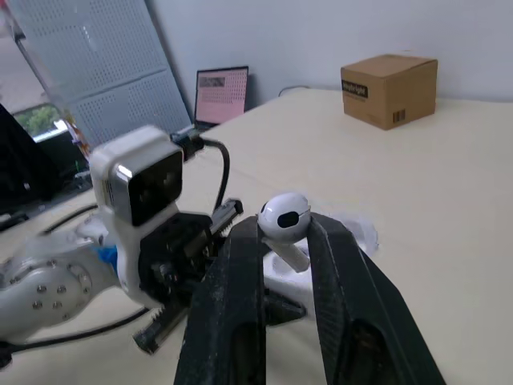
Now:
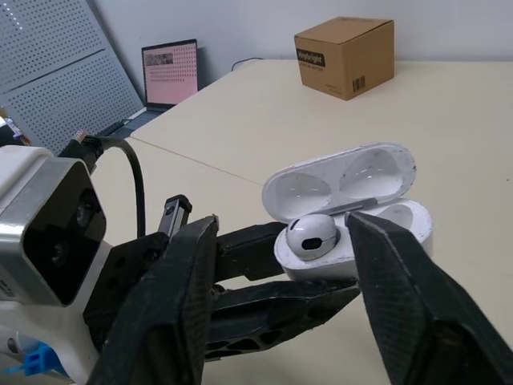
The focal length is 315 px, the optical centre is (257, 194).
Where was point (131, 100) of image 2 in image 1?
[180, 117]
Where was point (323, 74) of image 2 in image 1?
[365, 104]
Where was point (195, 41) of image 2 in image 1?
[247, 68]
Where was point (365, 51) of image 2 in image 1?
[407, 86]
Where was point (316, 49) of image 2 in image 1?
[360, 81]
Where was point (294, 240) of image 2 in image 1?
moved
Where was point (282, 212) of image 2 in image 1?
moved
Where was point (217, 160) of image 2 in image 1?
[259, 175]
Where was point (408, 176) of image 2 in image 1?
moved
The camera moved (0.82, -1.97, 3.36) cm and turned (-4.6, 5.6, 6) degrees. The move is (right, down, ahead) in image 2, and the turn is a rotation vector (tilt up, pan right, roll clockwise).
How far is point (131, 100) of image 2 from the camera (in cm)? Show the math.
In image 1: (180, 117)
Lens distortion: small
With the camera's turn undone = (180, 117) rotated by (4.6, -5.6, -6) degrees = (135, 97)
Disparity in x = 135 - 131 = 4 px, too small to triangulate
Depth by eye ≈ 126.1 cm
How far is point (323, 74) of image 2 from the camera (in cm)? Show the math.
In image 1: (365, 104)
Lens distortion: small
With the camera's turn undone = (365, 104) rotated by (4.6, -5.6, -6) degrees = (323, 69)
Disparity in y = 69 - 74 = -5 px, too small to triangulate
Depth by eye ≈ 53.5 cm
